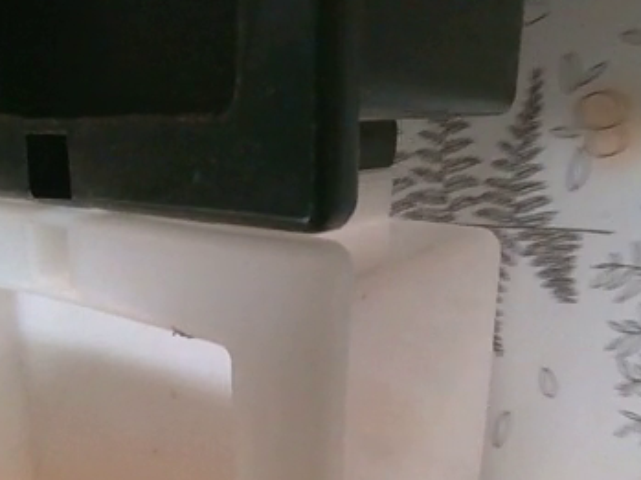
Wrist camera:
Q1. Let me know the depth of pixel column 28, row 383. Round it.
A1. Approximately 19 cm.

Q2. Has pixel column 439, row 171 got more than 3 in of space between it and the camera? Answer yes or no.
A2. yes

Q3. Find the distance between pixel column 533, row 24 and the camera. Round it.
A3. That's 16 cm.

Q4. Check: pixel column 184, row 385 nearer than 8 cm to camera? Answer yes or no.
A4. no

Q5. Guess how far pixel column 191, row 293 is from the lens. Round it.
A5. 6 cm.

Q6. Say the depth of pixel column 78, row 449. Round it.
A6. It's roughly 19 cm from the lens.

